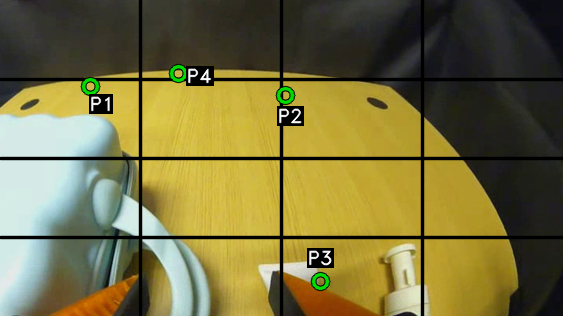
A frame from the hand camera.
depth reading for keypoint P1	43cm
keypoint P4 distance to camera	52cm
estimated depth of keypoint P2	50cm
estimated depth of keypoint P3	22cm
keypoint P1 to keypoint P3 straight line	61cm
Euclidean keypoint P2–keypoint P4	26cm
